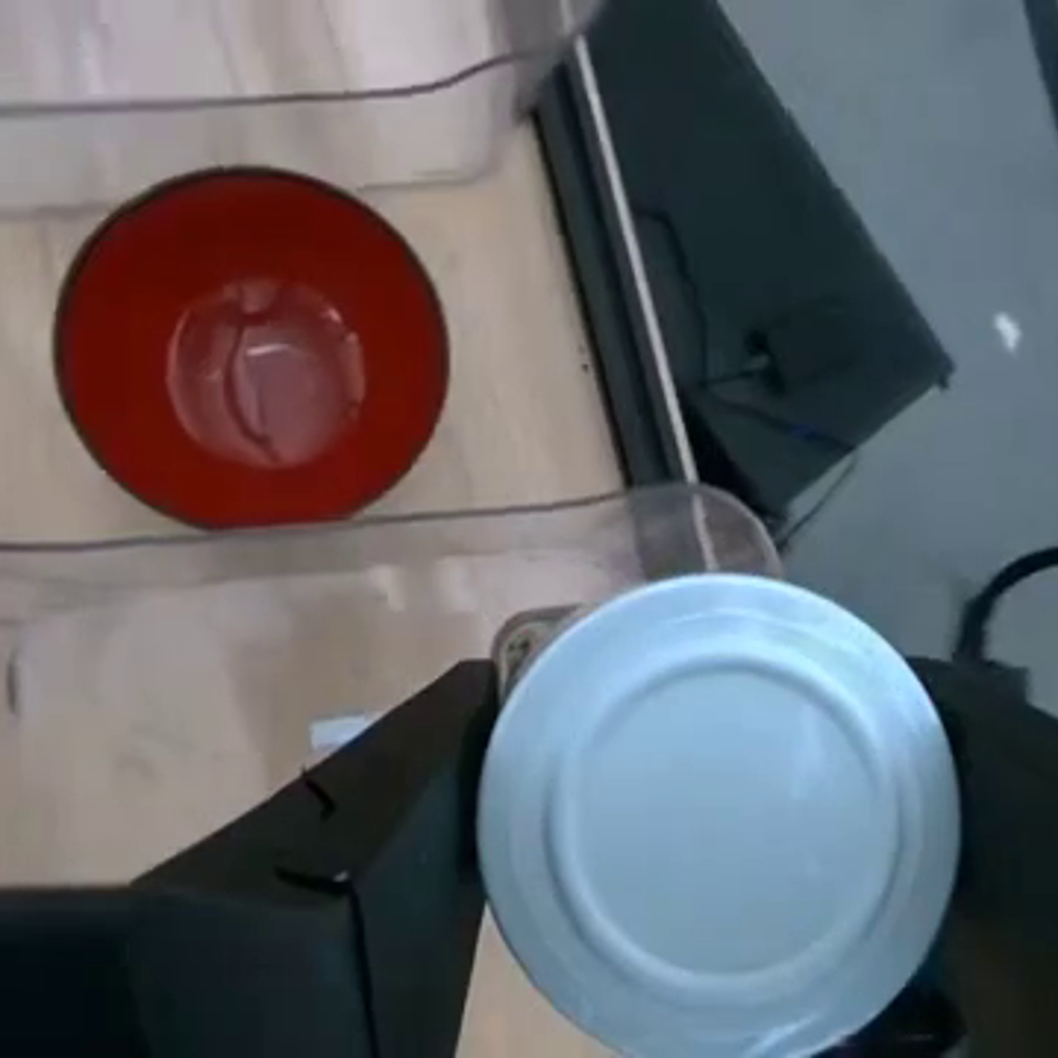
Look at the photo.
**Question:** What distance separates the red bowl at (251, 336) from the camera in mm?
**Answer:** 318 mm

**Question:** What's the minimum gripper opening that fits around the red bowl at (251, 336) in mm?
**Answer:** 114 mm

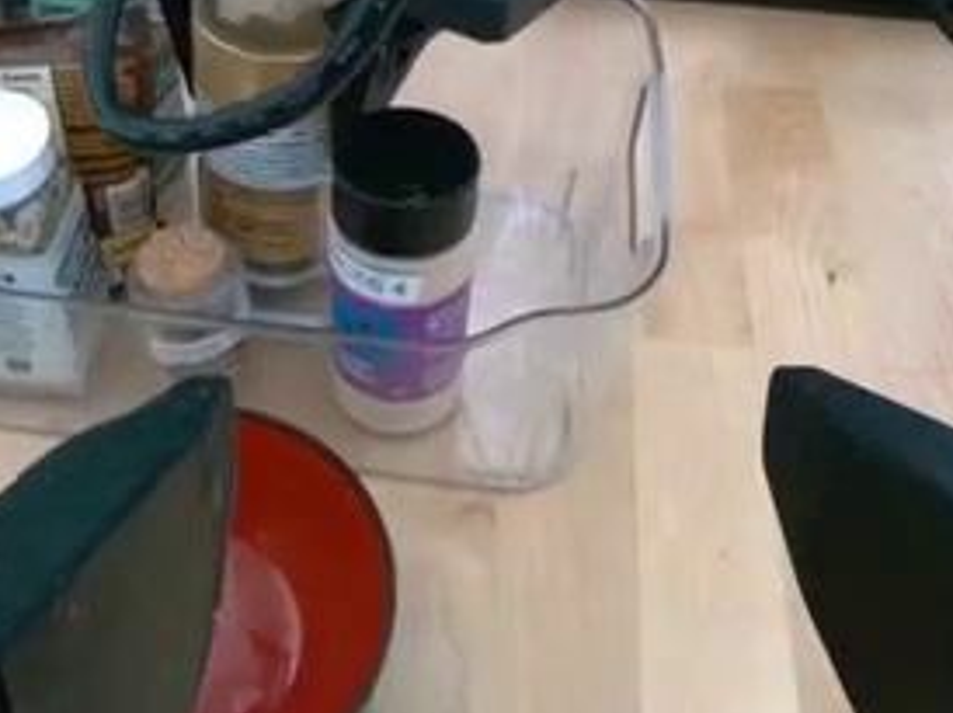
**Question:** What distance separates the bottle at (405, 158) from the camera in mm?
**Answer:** 331 mm

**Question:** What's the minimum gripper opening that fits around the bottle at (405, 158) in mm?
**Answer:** 43 mm

